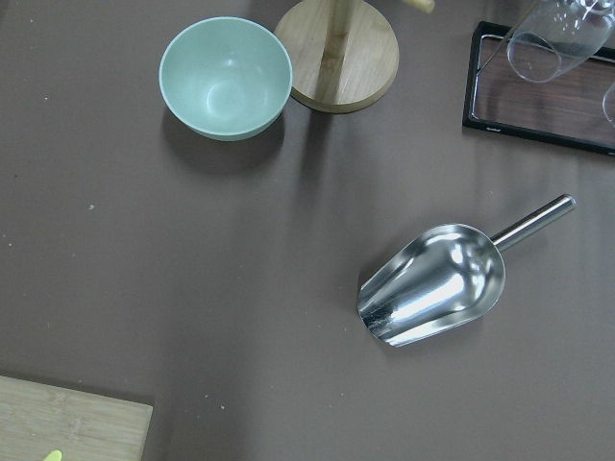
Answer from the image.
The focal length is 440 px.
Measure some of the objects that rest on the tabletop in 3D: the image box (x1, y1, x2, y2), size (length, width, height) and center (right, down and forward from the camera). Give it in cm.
- metal scoop: [357, 195, 576, 347]; [23.7, 9.5, 4.7]; [16.5, 3.7, 45.6] cm
- light green bowl: [159, 17, 292, 141]; [13.1, 12.7, 5.3]; [-8.4, -15.7, 48.1] cm

